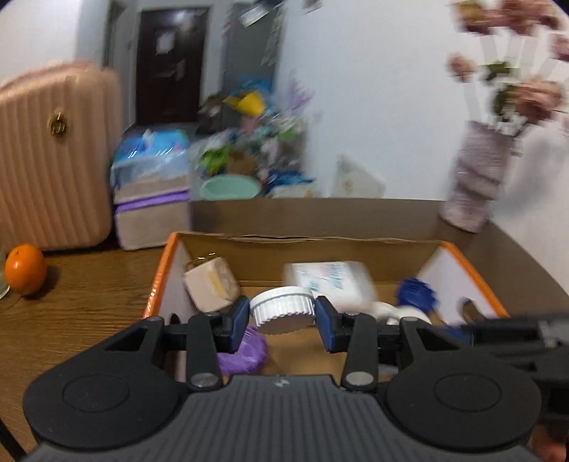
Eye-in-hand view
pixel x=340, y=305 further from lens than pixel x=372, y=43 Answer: No
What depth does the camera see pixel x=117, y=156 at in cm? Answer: 27
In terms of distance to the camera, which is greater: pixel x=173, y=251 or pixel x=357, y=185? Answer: pixel x=357, y=185
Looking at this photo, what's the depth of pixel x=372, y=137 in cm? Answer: 114
